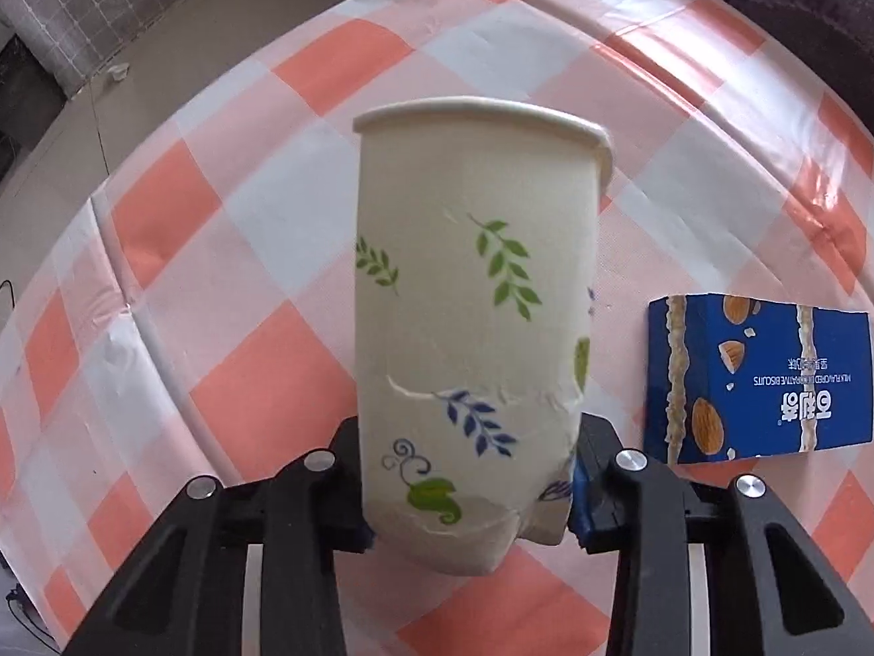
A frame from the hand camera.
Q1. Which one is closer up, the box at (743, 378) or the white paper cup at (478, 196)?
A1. The white paper cup.

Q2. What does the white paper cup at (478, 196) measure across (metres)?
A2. 0.039 metres.

